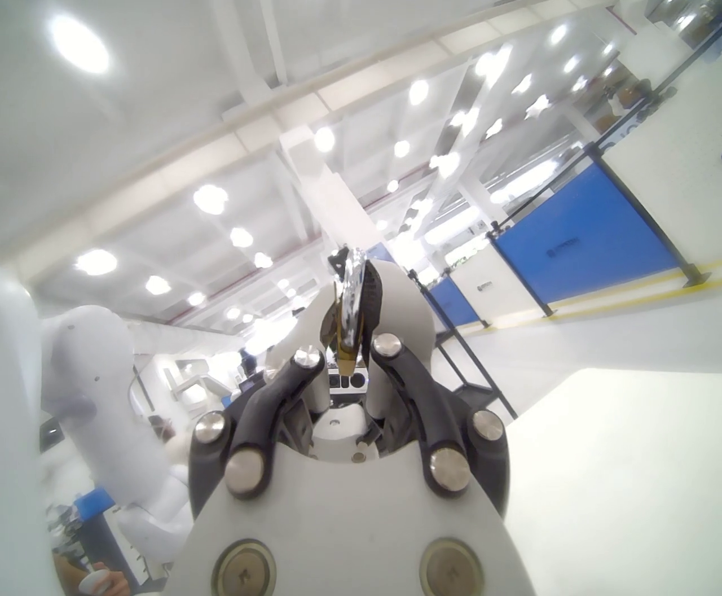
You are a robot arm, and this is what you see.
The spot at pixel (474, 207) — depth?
The distance between the lens and the spot at pixel (474, 207) is 247.8 inches.
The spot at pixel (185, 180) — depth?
The distance between the lens and the spot at pixel (185, 180) is 130.4 inches.
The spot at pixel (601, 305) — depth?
The distance between the lens and the spot at pixel (601, 305) is 92.4 inches.
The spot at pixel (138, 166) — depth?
The distance between the lens and the spot at pixel (138, 166) is 132.3 inches.
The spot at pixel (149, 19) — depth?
The distance between the lens and the spot at pixel (149, 19) is 89.0 inches.
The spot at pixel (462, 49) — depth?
The distance between the lens and the spot at pixel (462, 49) is 139.4 inches.
